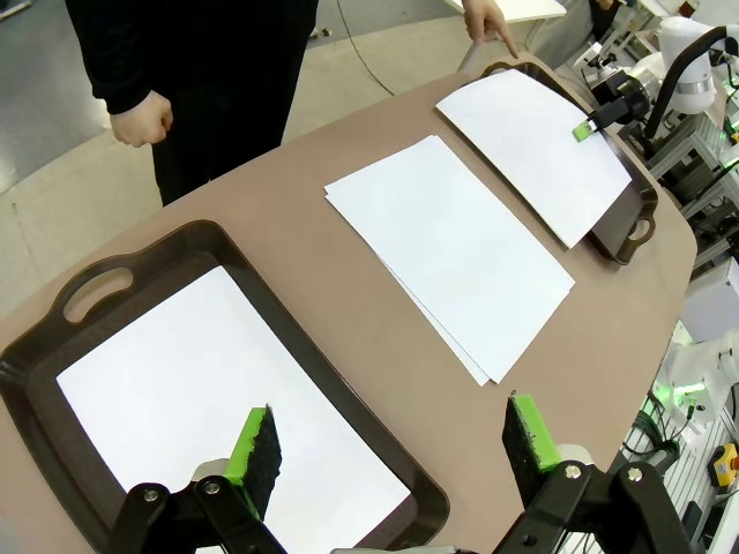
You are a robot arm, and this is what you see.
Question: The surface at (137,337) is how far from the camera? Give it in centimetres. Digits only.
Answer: 35.7

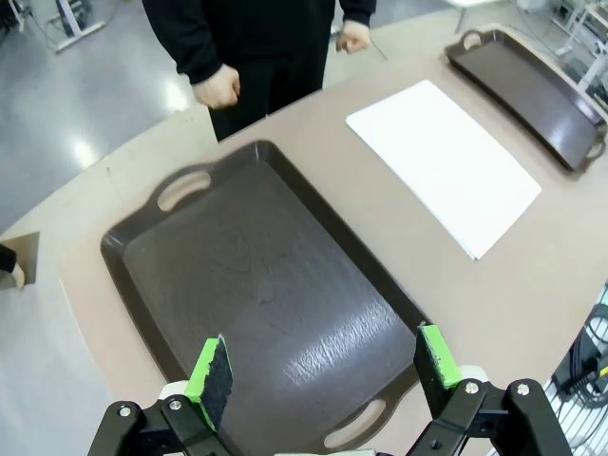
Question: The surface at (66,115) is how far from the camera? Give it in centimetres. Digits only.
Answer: 176.3

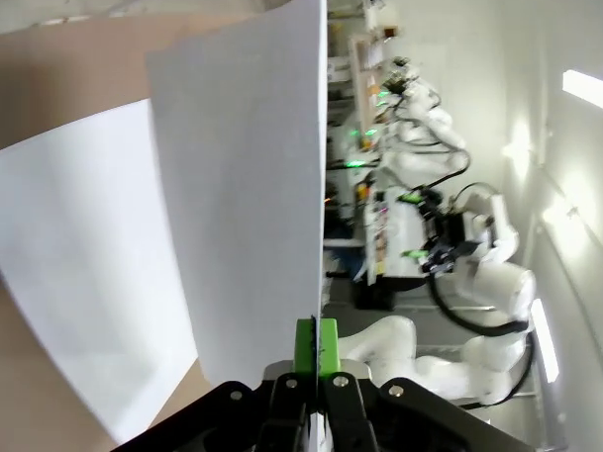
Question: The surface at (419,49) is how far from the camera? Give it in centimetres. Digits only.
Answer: 419.1

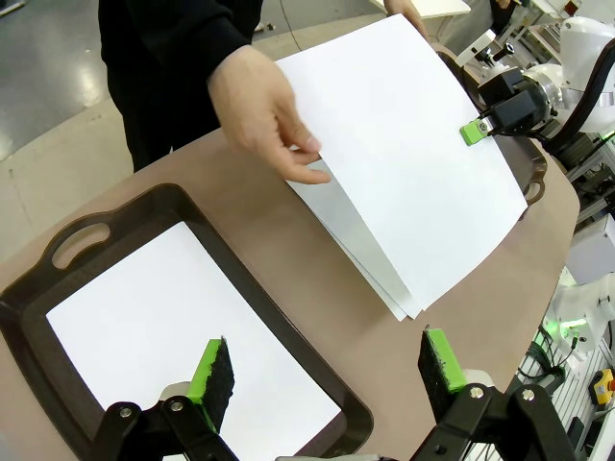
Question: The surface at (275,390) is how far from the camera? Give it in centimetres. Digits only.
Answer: 36.1

